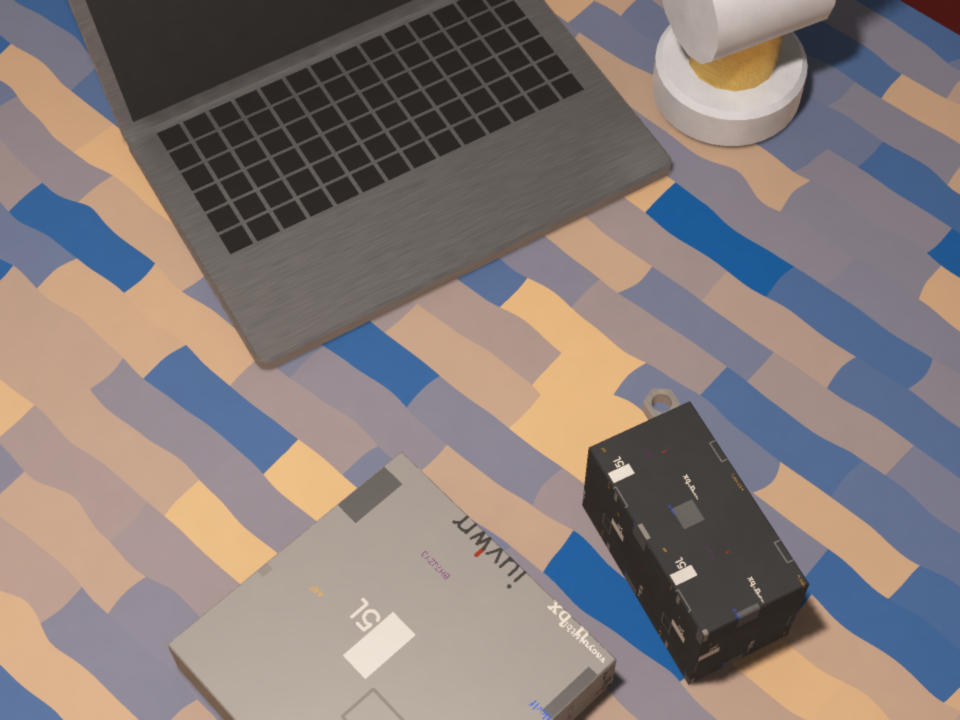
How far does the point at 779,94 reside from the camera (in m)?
1.064

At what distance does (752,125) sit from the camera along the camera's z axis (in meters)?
1.065

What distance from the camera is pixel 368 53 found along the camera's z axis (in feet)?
3.651

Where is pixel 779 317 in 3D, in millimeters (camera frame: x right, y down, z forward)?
(187, -27, 1019)

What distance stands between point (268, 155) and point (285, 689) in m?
0.375

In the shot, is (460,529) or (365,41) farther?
(365,41)

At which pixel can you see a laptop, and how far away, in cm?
(359, 145), 107.3 cm

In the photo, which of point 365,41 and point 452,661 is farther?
point 365,41

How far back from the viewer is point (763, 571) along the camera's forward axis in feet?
2.795

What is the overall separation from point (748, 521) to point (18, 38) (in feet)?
2.037

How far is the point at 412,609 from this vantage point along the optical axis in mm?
880

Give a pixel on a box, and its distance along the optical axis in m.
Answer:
(393, 622), 0.877 m

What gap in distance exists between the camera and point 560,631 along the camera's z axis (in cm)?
87.4

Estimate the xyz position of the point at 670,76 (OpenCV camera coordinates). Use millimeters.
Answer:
(125, -186, 1073)

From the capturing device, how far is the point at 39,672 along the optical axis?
90.4cm

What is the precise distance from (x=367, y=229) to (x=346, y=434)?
0.142 metres

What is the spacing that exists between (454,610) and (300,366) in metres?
0.204

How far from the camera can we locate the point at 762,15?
993 mm

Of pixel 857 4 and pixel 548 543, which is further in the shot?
pixel 857 4
